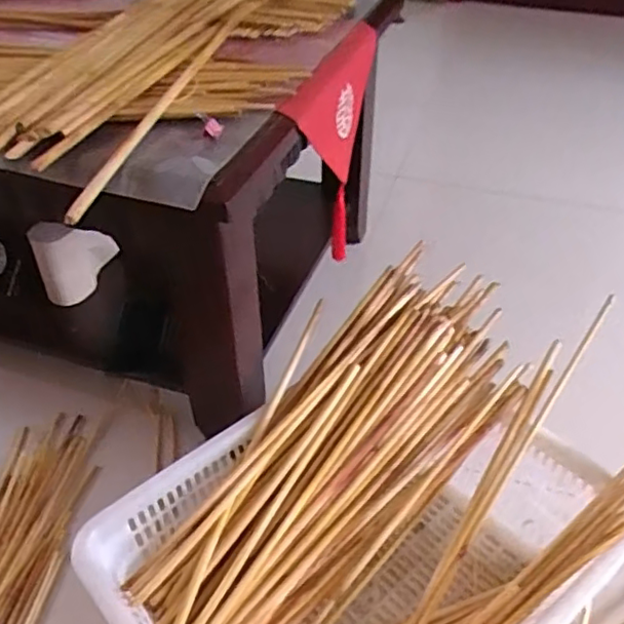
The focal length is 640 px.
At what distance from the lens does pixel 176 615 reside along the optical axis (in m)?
0.701

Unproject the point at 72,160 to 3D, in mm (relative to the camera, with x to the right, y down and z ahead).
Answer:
(-237, -150, 630)

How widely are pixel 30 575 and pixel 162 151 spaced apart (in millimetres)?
559

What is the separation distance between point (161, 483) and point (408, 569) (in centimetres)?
33.7

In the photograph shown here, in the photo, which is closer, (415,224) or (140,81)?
(140,81)

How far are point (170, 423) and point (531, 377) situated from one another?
551 mm

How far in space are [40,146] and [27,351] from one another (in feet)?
1.655

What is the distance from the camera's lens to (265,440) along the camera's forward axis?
2.552 feet

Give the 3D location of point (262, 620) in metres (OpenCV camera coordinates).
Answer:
(-0.056, 0.348, 0.718)

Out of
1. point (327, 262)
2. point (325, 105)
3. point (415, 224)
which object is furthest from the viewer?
point (415, 224)

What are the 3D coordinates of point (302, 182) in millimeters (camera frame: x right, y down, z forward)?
(-19, -247, 1213)

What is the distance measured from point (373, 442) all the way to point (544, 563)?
22.9cm

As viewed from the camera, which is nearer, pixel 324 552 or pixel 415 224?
pixel 324 552

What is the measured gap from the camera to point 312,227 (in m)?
1.173

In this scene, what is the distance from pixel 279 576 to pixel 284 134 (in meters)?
0.497

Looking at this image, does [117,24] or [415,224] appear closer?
[117,24]

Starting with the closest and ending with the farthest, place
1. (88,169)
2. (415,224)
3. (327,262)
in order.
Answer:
(88,169)
(327,262)
(415,224)

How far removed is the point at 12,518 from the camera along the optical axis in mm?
865

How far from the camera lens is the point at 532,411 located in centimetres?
79.2

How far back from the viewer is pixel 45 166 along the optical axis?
2.013 feet

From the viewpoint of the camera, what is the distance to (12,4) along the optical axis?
101.6 centimetres

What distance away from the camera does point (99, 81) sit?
713mm

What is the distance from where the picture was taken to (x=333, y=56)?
0.804 m
